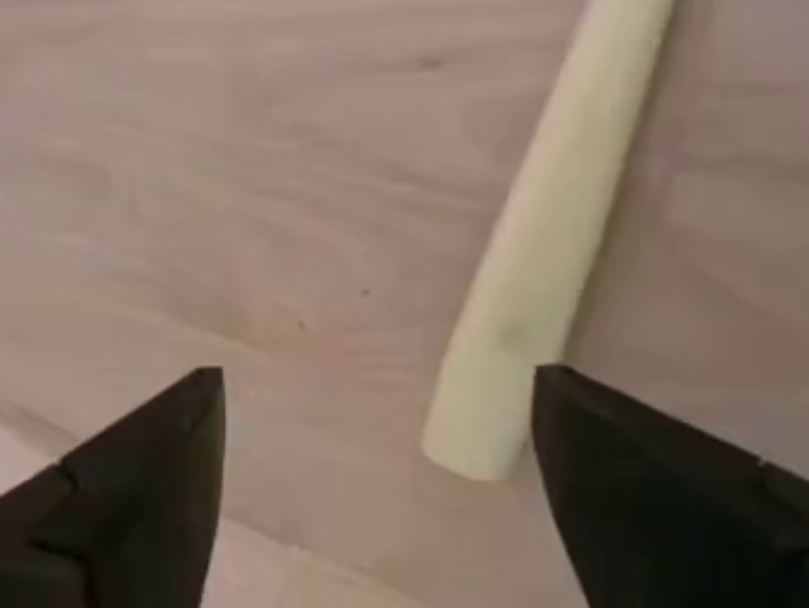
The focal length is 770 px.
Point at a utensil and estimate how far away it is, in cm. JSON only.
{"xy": [563, 191], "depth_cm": 14.2}
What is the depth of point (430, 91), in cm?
15.5
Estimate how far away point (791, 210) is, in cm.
12.4
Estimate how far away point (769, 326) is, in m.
0.13
